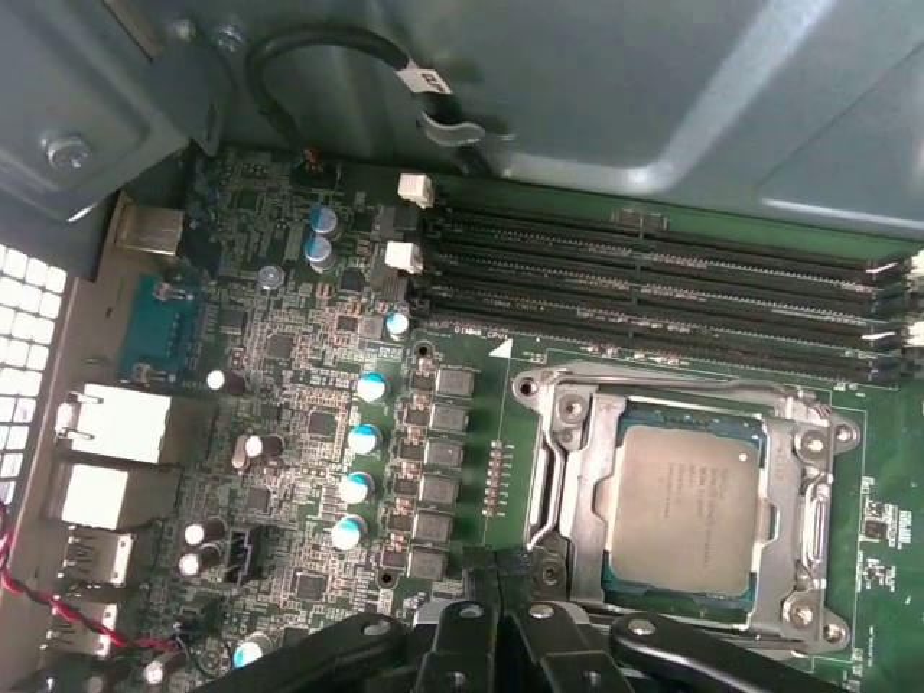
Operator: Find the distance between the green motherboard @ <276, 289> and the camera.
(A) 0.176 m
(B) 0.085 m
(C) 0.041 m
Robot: (A) 0.176 m
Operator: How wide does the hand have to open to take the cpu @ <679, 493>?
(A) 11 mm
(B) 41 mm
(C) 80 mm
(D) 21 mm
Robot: (B) 41 mm
